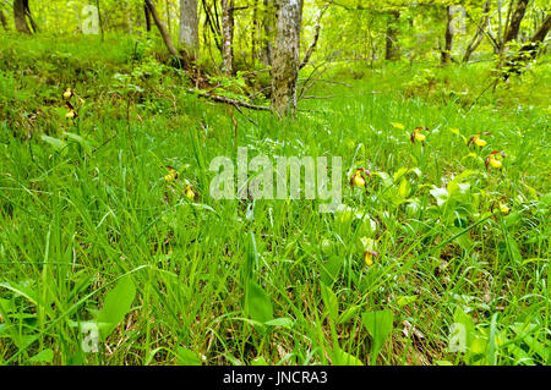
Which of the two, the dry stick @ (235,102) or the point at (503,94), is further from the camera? The point at (503,94).
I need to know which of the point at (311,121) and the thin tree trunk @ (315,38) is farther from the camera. The thin tree trunk @ (315,38).
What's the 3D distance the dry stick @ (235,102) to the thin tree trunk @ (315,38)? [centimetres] Around 119 cm.
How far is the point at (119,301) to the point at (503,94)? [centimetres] Around 547 cm.
